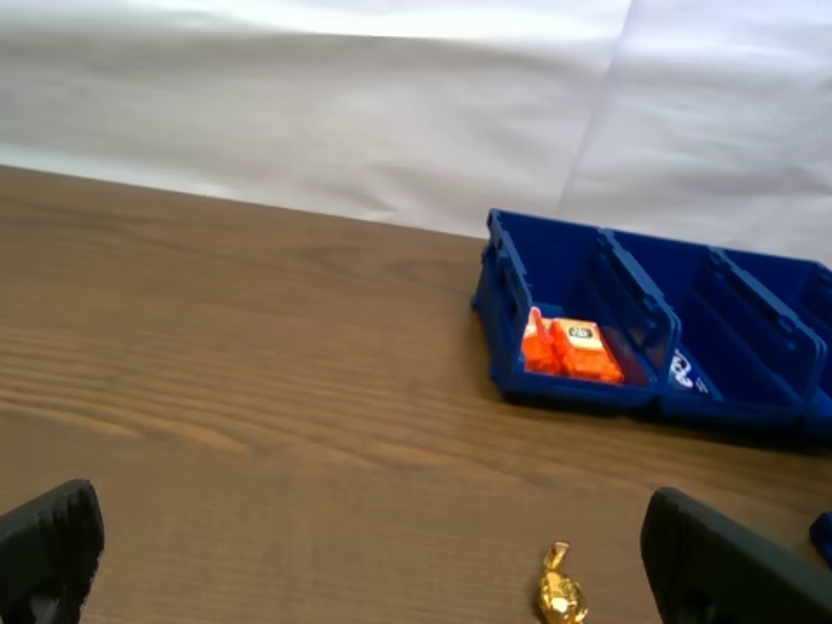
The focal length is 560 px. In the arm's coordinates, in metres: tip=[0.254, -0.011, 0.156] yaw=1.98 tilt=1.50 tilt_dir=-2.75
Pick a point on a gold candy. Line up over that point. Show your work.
Gold candy: at (559, 588)
Going straight down, the gripper lands: below the picture
Error right in the picture ≈ 0.113 m
Error up in the picture ≈ 0.100 m
Picture right, in the arm's axes = (cos(yaw), sin(yaw)) = (cos(1.98), sin(1.98)) = (-0.398, 0.917)
Picture up, in the arm's axes = (-sin(yaw), cos(yaw)) = (-0.917, -0.398)
Move = error right · picture right + error up · picture up = 0.113 · (-0.398, 0.917) + 0.100 · (-0.917, -0.398) = (-0.137, 0.064) m
Goal = tip + move = (0.254, -0.011) + (-0.137, 0.064) = (0.117, 0.053) m
Distance to move = √((-0.137)² + 0.064²) = 0.151 m
Lined up before the move (within 0.02 m)? 0.151 ≥ 0.02, so no
